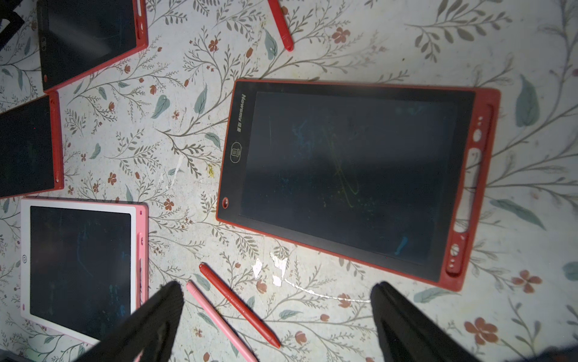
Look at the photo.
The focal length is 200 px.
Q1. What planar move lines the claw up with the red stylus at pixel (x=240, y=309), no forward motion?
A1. left 42 millimeters; down 121 millimeters

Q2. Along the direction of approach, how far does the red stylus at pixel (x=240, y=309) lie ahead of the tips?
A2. ~69 millimeters

